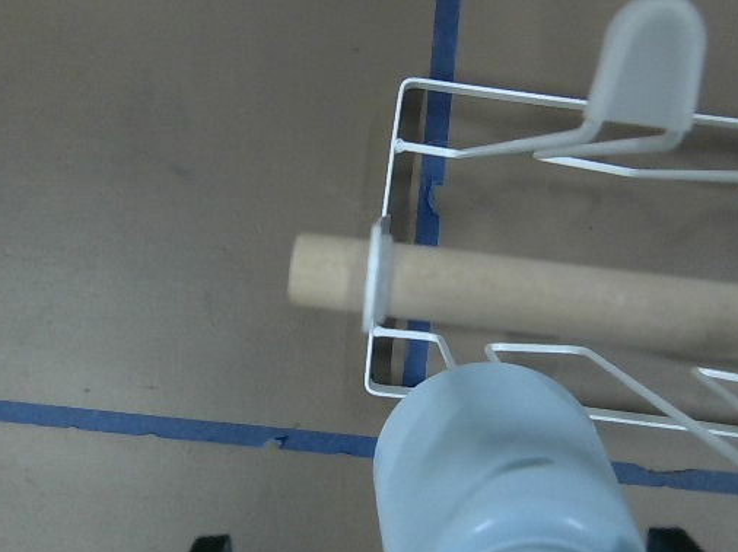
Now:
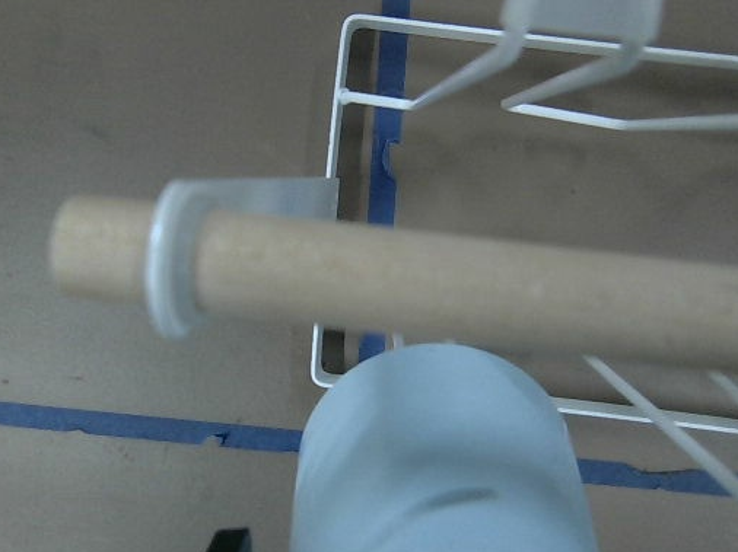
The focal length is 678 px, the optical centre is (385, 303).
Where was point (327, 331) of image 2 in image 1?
[377, 347]
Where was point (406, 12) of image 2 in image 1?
[450, 75]
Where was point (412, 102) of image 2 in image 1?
[459, 152]
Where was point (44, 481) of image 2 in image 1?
[117, 480]
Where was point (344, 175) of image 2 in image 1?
[394, 211]
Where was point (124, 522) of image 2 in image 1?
[189, 518]
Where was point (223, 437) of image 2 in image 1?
[282, 440]
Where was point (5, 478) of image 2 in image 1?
[81, 478]
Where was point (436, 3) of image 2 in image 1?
[476, 68]
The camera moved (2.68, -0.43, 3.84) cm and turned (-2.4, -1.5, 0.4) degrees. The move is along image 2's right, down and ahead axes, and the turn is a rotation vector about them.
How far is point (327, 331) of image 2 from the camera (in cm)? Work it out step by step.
In image 1: (377, 347)
Lens distortion: small
Without the rotation = (377, 347) rotated by (2.4, 1.5, -0.4) degrees = (395, 319)
Shift in x = 395 − 327 = 68 px
Pixels from centre = 395 − 385 = 10 px
Depth = (focal length × move right − pixels from centre × move ahead) ÷ shift = (678 × 2.68 − 10 × 3.84) ÷ 68 = (1817.04 − 38.4) ÷ 68 = 1778.64 ÷ 68 = 26.2 cm
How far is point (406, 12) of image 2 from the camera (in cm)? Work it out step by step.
In image 1: (450, 75)
Lens distortion: small
Without the rotation = (450, 75) rotated by (2.4, 1.5, -0.4) degrees = (467, 42)
Shift in x = 467 − 406 = 61 px
Pixels from centre = 467 − 385 = 82 px
Depth = (focal length × move right − pixels from centre × move ahead) ÷ shift = (678 × 2.68 − 82 × 3.84) ÷ 61 = (1817.04 − 314.88) ÷ 61 = 1502.16 ÷ 61 = 24.6 cm
